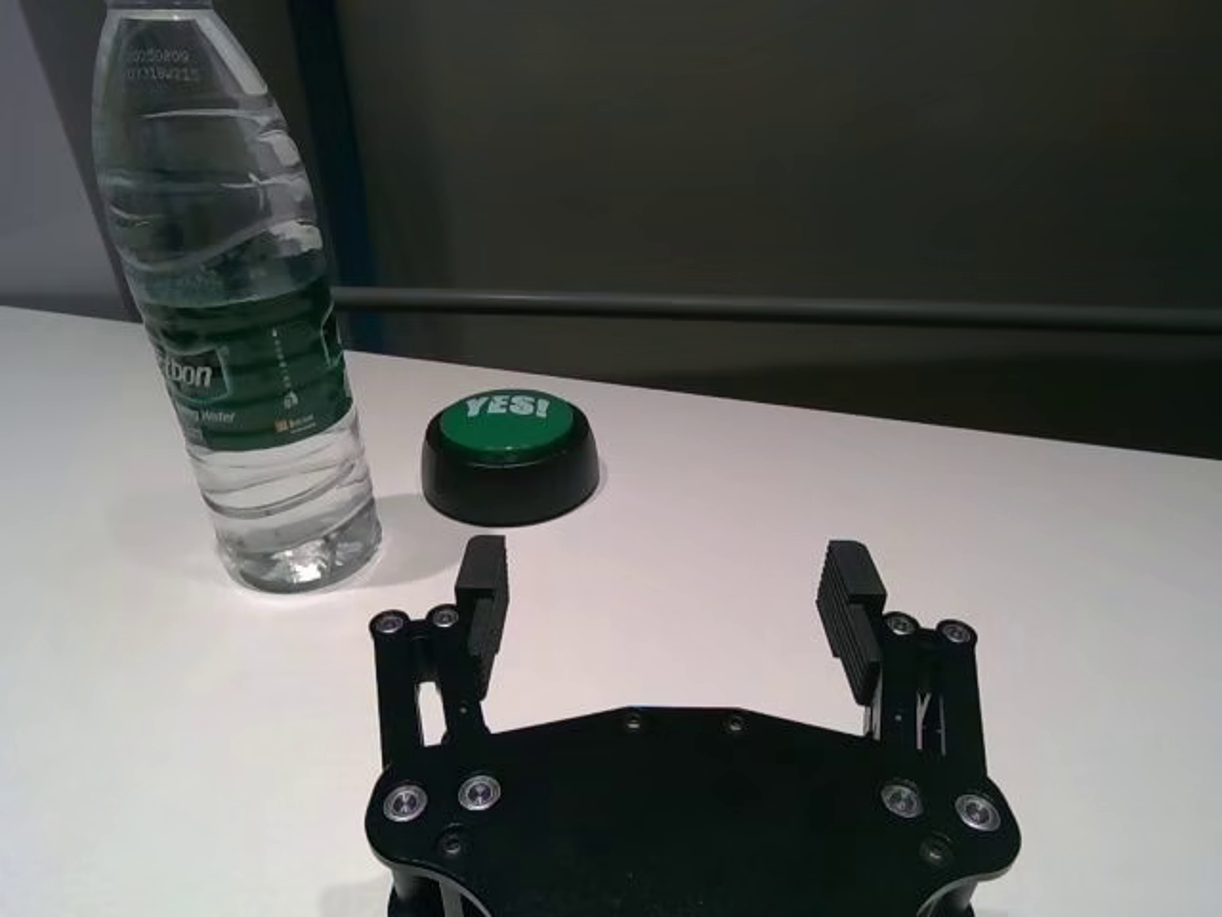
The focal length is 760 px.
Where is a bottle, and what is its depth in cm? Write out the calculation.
Location: (197, 161)
Edges: (140, 310), (324, 269)
Apparent size = sqrt((324 - 140)**2 + (310 - 269)**2) = 189 px
Physical size ~ 5.8 cm
Depth = focal length * physical size / apparent size = 760 * 5.8 / 189 = 23.3 cm
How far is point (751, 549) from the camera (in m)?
0.325
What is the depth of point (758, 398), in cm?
96.7
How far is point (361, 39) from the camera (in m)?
0.816
